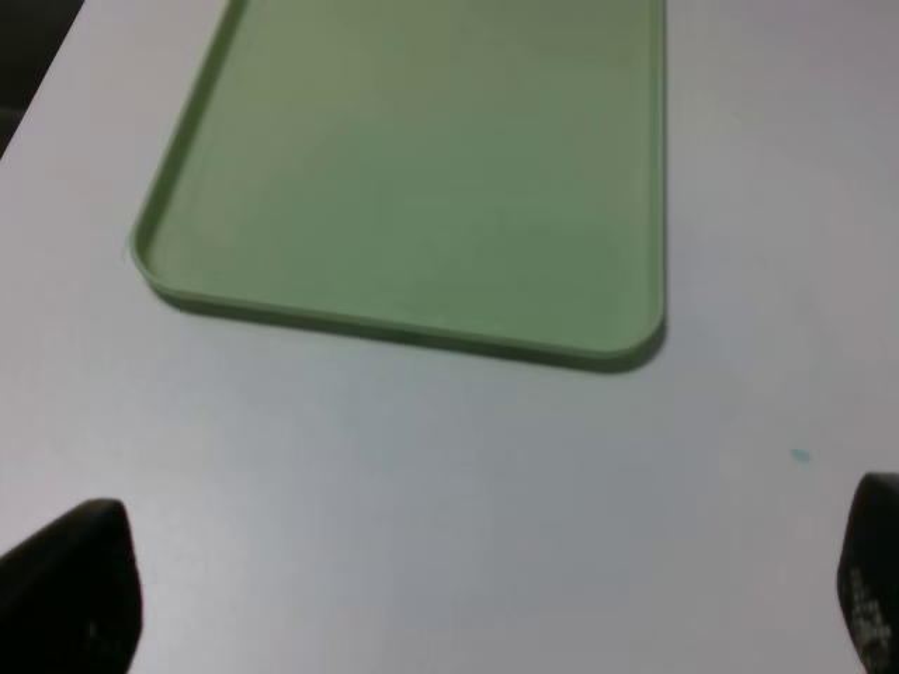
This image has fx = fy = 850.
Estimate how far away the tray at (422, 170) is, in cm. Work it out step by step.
Real size ≈ 26.9 cm
Edge pixels: (154, 183), (665, 186)
Size in pixels = √((665 − 154)² + (186 − 183)²) = 511 px
Distance = focal length × real size / size in pixels = 850 × 26.9 / 511 = 44.7 cm
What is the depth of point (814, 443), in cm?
39.4
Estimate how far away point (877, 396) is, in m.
0.41
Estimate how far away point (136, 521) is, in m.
0.36
